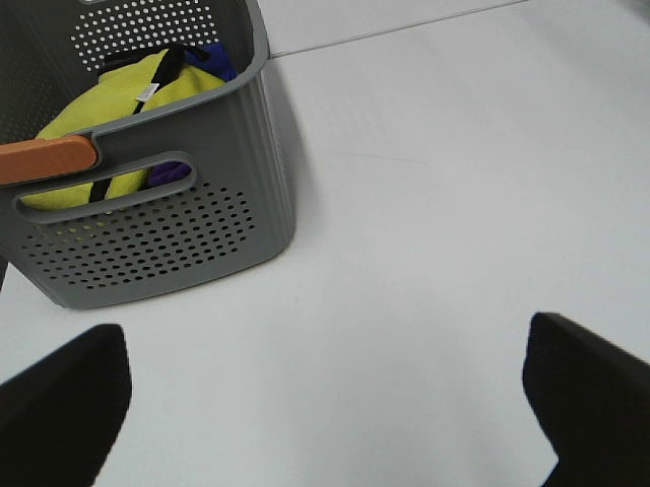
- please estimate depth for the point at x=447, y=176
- ~0.489 metres
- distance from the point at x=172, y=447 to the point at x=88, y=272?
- ~0.146 metres
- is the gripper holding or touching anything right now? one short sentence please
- No, the gripper isn't holding or touching anything.
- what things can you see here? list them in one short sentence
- There's a grey basket with yellow, black and dark blue fabric items inside, an orange bar at its rim, a white surface and two black gripper fingers.
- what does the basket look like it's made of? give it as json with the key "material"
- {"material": "plastic"}
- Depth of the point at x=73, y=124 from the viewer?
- ~0.454 metres
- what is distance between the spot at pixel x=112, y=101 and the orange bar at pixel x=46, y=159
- ~0.192 metres
